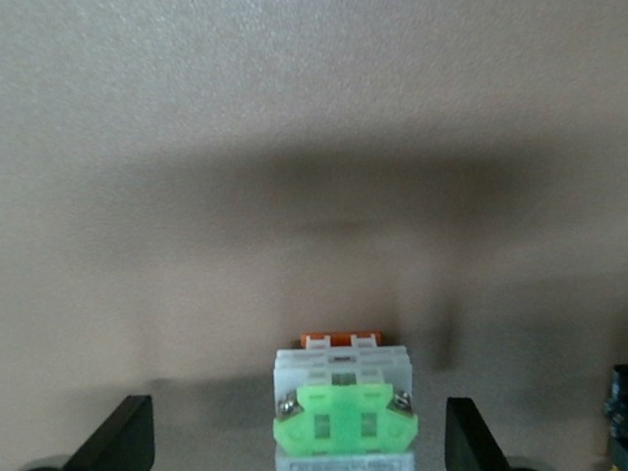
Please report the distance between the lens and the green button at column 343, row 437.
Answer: About 134 mm
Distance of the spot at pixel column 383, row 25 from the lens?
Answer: About 126 mm
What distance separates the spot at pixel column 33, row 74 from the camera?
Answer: About 131 mm
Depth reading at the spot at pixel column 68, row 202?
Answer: About 142 mm
